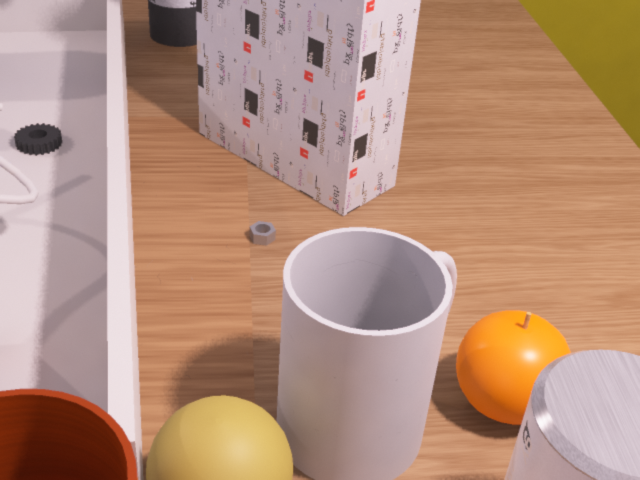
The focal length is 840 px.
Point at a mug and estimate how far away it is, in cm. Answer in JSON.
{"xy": [353, 374], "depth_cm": 37.2}
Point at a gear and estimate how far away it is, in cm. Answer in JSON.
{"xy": [38, 139], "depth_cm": 64.6}
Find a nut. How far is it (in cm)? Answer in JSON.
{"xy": [262, 233], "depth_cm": 57.3}
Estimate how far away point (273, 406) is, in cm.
46.0
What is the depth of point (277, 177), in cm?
64.3
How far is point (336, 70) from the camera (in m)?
0.553
